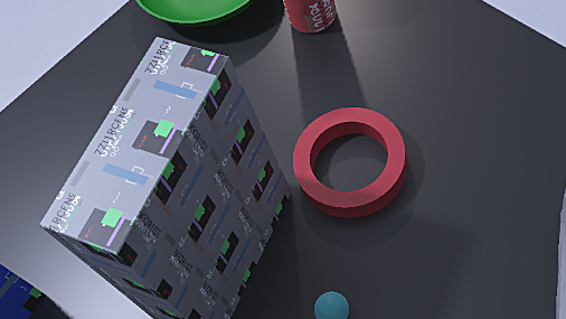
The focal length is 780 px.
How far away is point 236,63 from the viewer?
0.85 metres

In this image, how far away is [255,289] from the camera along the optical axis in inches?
28.66

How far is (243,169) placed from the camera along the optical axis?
2.133 feet

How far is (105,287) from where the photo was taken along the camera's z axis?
762 mm

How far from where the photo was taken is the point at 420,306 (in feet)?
2.25

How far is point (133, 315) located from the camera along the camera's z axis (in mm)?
742

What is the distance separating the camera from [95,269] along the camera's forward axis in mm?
603

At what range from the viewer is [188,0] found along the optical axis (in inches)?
35.68

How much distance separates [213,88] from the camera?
0.56 meters
